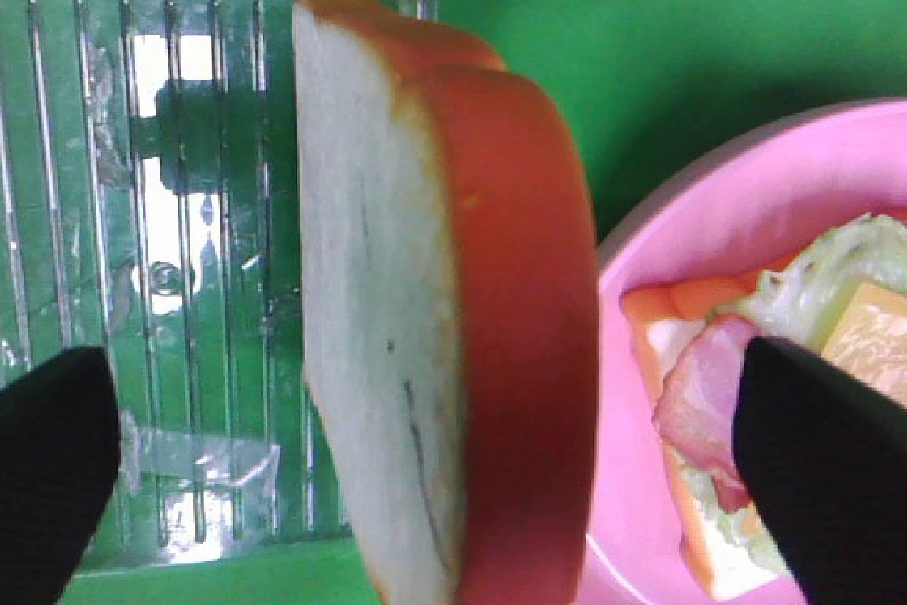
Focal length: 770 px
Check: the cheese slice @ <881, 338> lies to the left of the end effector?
no
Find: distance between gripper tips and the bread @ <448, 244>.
It measures 3.9cm.
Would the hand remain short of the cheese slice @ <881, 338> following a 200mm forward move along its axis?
no
